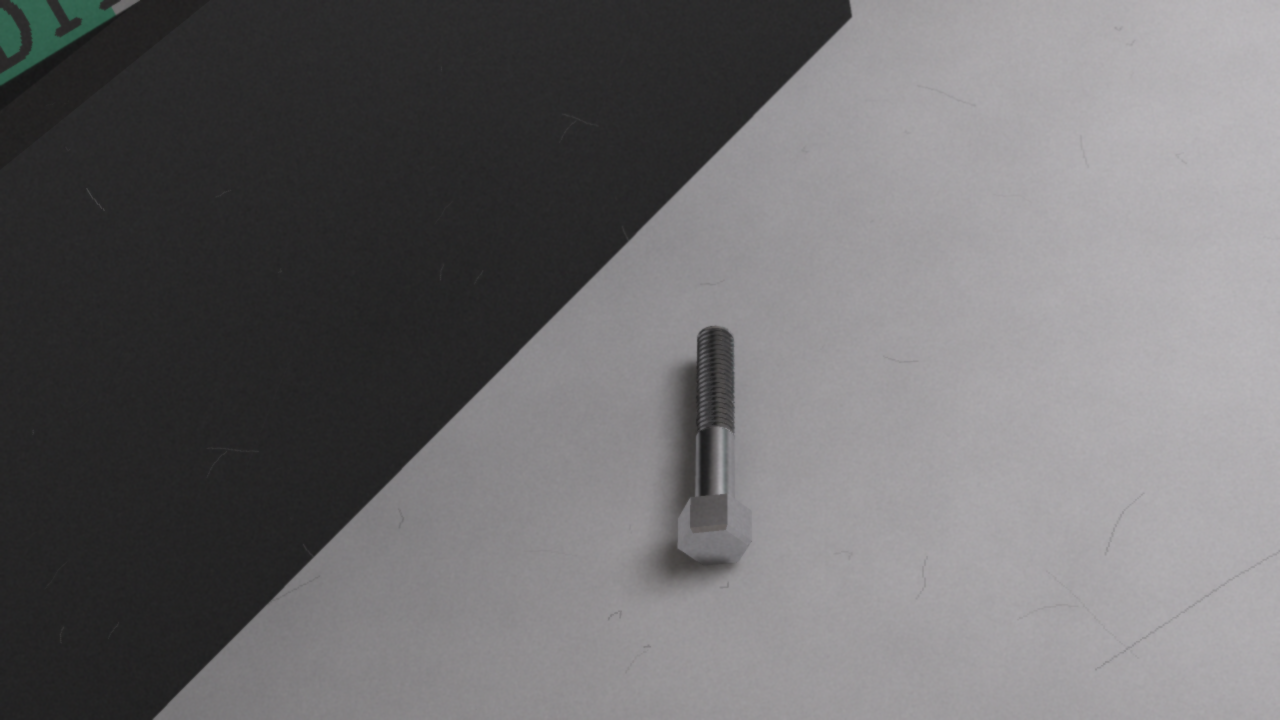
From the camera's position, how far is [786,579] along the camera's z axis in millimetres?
349

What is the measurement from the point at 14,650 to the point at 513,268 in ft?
0.418

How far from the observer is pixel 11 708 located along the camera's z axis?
33.0 centimetres

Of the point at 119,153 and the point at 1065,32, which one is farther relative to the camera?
the point at 1065,32

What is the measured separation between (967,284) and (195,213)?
0.162 m

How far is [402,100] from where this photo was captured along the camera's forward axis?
1.133ft

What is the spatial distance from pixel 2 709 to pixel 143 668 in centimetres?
3.0

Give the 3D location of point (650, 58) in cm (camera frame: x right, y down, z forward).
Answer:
(0.2, -6.5, 39.8)

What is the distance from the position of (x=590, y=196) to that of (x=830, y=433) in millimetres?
77

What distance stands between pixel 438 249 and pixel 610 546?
69 millimetres

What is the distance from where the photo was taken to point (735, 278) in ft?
1.322

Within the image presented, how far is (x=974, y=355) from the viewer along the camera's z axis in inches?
14.76

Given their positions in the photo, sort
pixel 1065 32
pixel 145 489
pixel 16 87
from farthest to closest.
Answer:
1. pixel 16 87
2. pixel 1065 32
3. pixel 145 489

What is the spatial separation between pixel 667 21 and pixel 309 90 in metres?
0.099

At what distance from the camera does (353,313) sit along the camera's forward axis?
14.09 inches

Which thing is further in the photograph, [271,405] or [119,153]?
[271,405]

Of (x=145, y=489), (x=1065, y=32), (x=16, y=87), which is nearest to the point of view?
(x=145, y=489)

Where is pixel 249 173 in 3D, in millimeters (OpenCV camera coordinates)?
(-69, -33, 324)

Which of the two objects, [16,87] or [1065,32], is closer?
[1065,32]

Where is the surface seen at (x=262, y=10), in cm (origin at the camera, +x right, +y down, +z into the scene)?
(-6.4, -5.9, 31.2)

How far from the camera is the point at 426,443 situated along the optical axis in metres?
0.391

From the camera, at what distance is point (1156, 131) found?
1.328 feet

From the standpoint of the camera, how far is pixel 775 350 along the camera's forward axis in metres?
0.387
